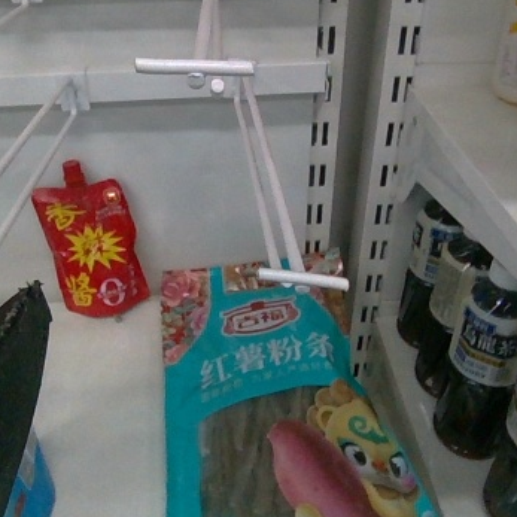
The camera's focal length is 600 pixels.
What's the gripper-frame vertical offset between the gripper's line and the teal snack bag at (291,416)? Round it. Answer: down by 34 cm
By how much should the gripper move forward to bring its tips level with the teal snack bag at (291,416)? Round it. Answer: around 25 cm
can u tell if the teal snack bag at (291,416) is left or right of gripper Answer: right
